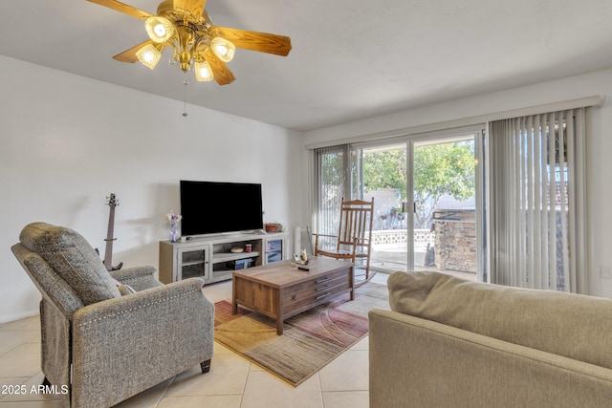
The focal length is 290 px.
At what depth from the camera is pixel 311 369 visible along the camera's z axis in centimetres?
186

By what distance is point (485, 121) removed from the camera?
3352 millimetres

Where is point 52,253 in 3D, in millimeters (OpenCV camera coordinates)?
(-1139, 223, 1287)

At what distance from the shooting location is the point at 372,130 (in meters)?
4.34

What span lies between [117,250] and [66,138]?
1.25m

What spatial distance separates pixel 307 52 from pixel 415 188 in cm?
246

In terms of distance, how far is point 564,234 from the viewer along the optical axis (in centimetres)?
286

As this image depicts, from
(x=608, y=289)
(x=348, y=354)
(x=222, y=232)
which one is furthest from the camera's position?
(x=222, y=232)

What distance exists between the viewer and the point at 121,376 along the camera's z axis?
1.40 meters

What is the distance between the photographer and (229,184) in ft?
13.1

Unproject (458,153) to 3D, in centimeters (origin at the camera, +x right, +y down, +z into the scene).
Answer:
(196, -65, 369)

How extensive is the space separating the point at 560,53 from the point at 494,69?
466mm

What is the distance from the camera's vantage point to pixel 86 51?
2.42 meters

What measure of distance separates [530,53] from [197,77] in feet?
8.90

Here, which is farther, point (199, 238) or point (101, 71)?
point (199, 238)

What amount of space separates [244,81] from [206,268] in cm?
221

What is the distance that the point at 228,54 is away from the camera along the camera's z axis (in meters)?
1.75

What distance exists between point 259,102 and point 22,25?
85.1 inches

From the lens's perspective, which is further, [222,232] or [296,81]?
[222,232]

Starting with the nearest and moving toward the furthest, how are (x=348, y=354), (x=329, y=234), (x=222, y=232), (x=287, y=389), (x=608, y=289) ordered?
(x=287, y=389) < (x=348, y=354) < (x=608, y=289) < (x=222, y=232) < (x=329, y=234)

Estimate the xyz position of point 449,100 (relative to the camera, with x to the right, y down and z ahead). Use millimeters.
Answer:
(1796, -1289, 3580)

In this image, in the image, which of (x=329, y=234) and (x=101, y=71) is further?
(x=329, y=234)

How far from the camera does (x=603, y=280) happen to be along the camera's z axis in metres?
2.74
